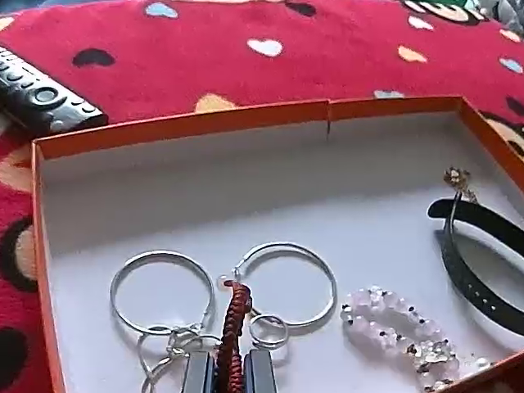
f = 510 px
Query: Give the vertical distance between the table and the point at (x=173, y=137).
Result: It's 1.6 cm up.
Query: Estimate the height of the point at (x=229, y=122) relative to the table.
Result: It's 2.1 cm up.
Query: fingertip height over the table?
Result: The drop is 7.7 cm.
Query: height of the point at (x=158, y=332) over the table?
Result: It's 0.0 cm up.
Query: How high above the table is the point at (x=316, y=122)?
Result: It's 1.7 cm up.
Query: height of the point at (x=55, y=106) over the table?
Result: Its height is 1.5 cm.
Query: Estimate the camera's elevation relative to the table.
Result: The camera is at 19.7 cm.
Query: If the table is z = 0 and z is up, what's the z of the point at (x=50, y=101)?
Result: It's 1.6 cm up.
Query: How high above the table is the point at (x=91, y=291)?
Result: It's 0.0 cm up.
